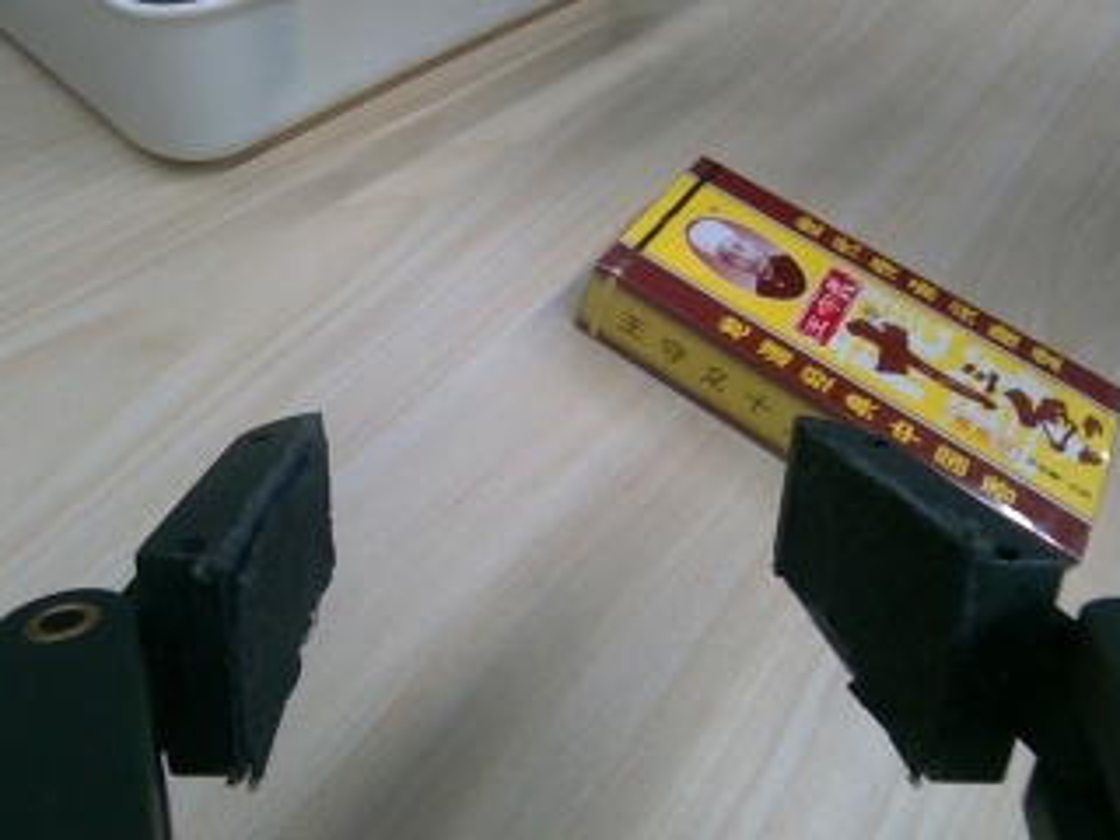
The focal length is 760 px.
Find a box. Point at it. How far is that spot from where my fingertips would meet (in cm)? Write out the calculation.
Where the fingertips would meet: at (554, 471), depth ≈ 11.4 cm
Box: at (785, 323), depth ≈ 17.8 cm
Forward = object depth − fingertip depth = 17.8 − 11.4 = 6.4 cm
Right of the fingertips ≈ 6.0 cm
Down from the fingertips ≈ -3.0 cm
Distance = √(forward² + right² + down²) = √(6.4² + 6.0² + (-3.0)²) = 9.3 cm
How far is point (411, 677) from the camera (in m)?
0.15
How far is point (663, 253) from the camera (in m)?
0.18
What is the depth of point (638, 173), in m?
0.24
